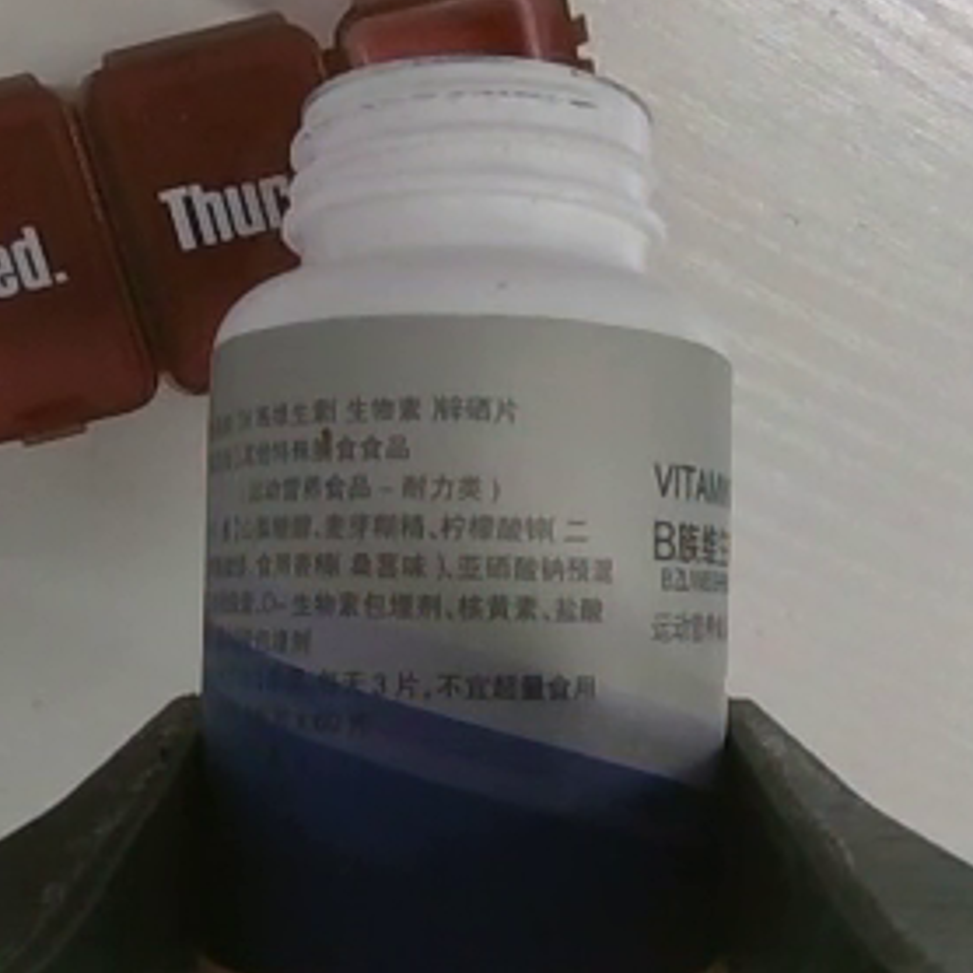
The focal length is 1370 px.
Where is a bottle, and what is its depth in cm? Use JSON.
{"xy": [467, 421], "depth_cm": 11.1}
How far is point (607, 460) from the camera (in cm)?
11.3
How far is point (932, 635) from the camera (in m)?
0.211
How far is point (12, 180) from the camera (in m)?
0.153
